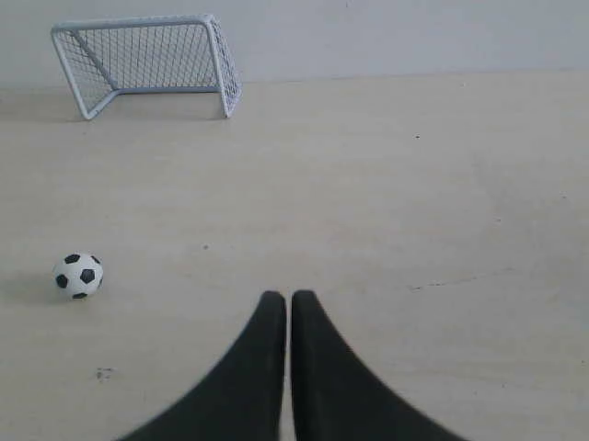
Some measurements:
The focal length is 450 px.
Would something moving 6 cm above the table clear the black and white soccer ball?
Yes
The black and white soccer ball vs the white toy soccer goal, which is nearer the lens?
The black and white soccer ball
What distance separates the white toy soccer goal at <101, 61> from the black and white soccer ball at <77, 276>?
Around 44 cm
